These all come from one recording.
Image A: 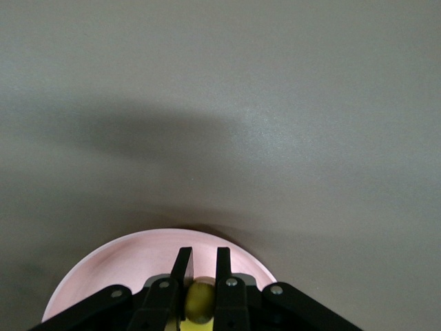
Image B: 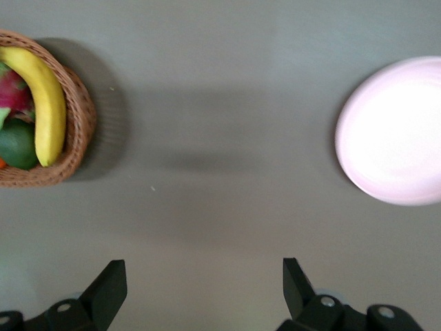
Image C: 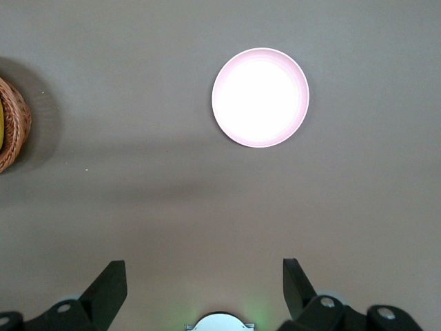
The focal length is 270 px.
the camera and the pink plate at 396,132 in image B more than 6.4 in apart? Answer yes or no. Yes.
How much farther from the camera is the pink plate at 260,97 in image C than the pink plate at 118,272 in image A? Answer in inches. 13.4 in.
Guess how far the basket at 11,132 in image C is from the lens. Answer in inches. Approx. 22.0 in.
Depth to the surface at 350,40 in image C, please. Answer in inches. Approx. 20.7 in.
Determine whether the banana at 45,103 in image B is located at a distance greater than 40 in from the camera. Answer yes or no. No.
